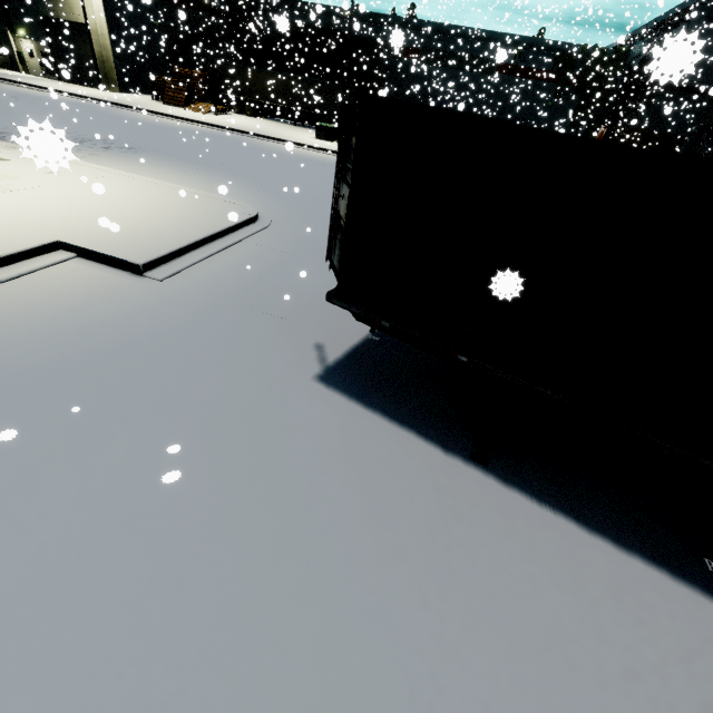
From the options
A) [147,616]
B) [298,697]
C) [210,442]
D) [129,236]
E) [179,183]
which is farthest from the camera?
[179,183]

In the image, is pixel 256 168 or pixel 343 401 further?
pixel 256 168

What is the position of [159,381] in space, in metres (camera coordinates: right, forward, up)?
(-2.74, 4.96, -0.35)

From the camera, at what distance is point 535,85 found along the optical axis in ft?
133

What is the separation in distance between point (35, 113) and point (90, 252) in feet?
68.3

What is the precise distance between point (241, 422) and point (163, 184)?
10.6 metres

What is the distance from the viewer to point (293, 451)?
4.37m

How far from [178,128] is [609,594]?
2938 cm

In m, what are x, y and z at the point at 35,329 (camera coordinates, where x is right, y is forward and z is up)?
(-4.92, 5.46, 0.42)

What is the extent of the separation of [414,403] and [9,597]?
4.62 m

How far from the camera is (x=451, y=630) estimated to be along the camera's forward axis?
3.12 metres

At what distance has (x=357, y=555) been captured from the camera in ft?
11.5

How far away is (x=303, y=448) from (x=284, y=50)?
46.0 meters

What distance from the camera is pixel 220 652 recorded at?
277 cm

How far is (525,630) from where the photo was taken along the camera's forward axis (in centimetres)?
321

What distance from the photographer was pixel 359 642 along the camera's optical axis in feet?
9.69

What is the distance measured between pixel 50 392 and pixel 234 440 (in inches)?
96.9

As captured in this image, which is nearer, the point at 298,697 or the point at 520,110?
the point at 298,697

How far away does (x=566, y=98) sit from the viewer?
4031 cm

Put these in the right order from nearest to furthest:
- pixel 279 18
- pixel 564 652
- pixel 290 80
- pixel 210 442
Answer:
pixel 564 652 → pixel 210 442 → pixel 279 18 → pixel 290 80

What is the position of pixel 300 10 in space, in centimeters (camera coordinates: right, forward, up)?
(-675, 4278, 4151)

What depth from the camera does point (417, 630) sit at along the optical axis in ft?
10.1

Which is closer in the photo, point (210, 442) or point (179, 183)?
point (210, 442)
